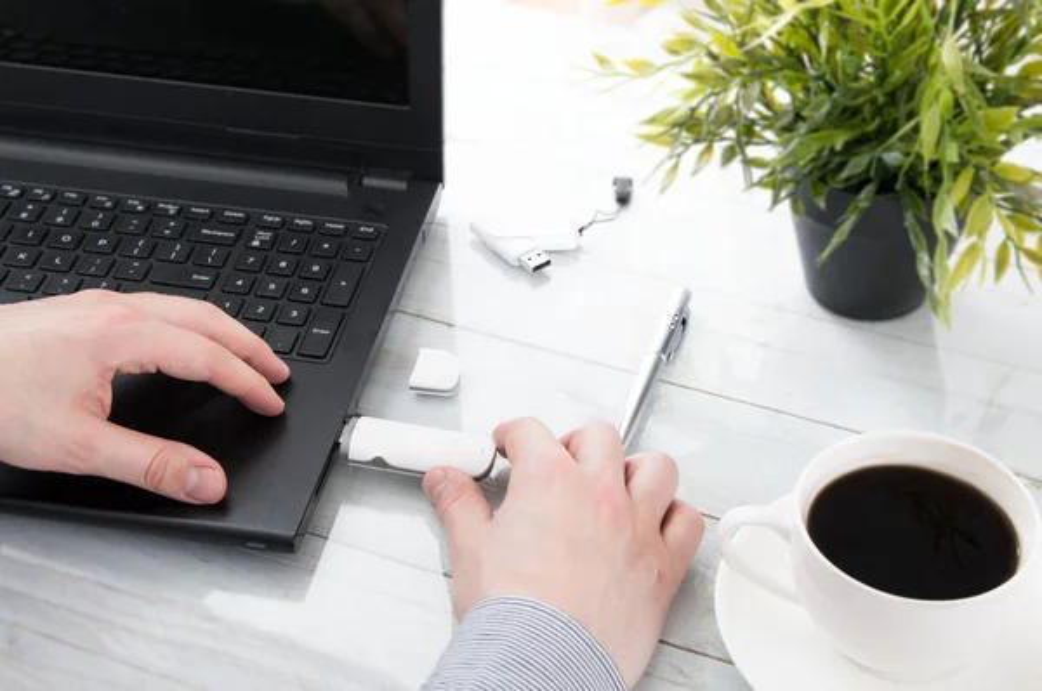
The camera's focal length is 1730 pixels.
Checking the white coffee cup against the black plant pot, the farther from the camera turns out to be the black plant pot.
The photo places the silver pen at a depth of eighty-eight centimetres.
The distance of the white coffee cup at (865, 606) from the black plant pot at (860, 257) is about twenty-three centimetres.
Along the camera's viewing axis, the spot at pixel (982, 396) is eighty-eight centimetres out.
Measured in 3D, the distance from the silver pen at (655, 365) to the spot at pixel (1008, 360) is nineteen centimetres.
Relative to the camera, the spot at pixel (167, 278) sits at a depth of ninety-one centimetres.
